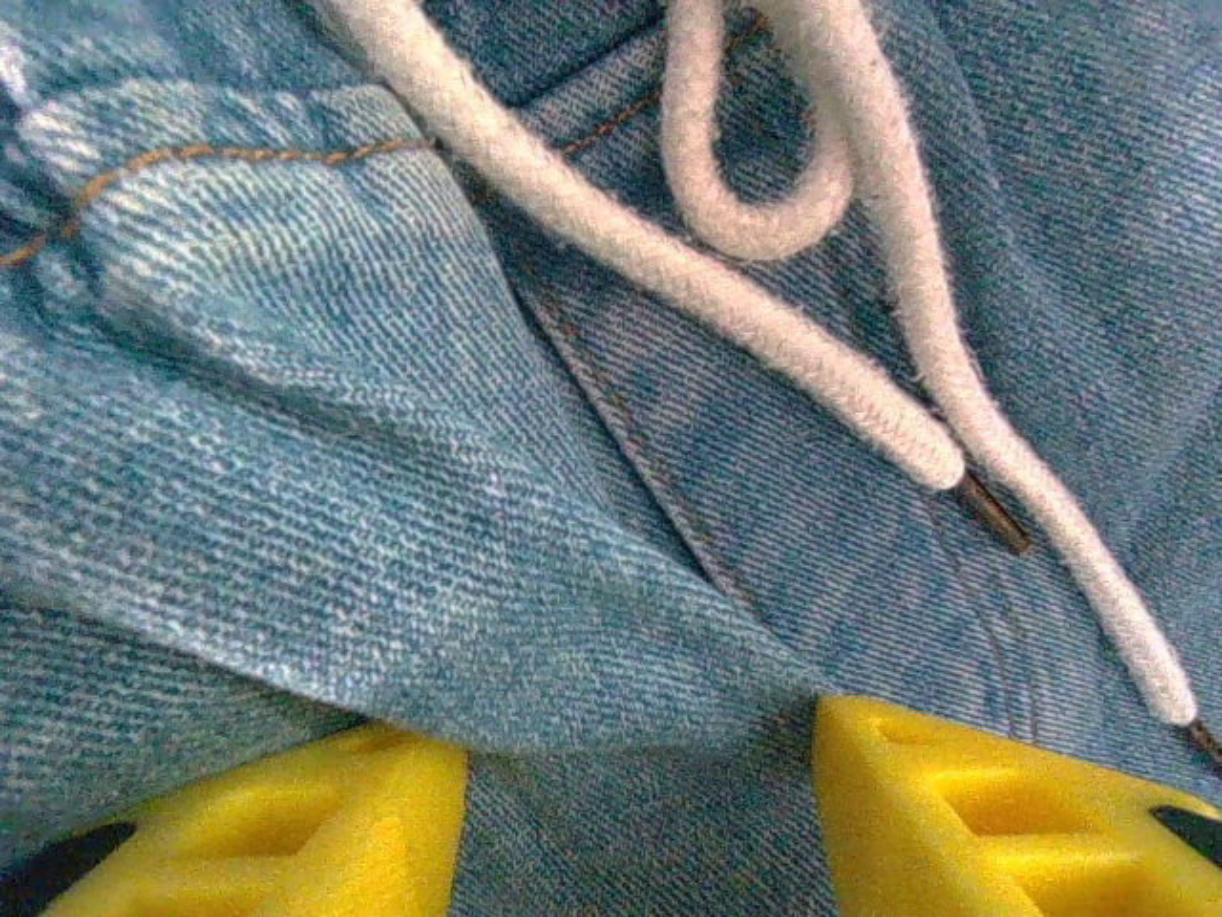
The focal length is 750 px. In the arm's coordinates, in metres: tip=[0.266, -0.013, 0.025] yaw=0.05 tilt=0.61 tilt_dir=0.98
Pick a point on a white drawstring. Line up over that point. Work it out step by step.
White drawstring: at (766, 323)
Going straight down, the gripper lands at: (630, 741)
Error right in the image ≈ 0.011 m
Error up in the image ≈ 0.051 m
Image right, in the arm's axes = (cos(yaw), sin(yaw)) = (cos(0.05), sin(0.05)) = (0.999, 0.050)
Image up, in the arm's axes = (-sin(yaw), cos(yaw)) = (-0.050, 0.999)
Move = error right * image right + error up * image up = 0.011 * (0.999, 0.050) + 0.051 * (-0.050, 0.999) = (0.008, 0.051) m
Goal = tip + move = (0.266, -0.013) + (0.008, 0.051) = (0.274, 0.038) m
Distance to move = sqrt(0.008^2 + 0.051^2) = 0.052 m
Already lined up (within 0.02 m)? 0.052 >= 0.02, so no
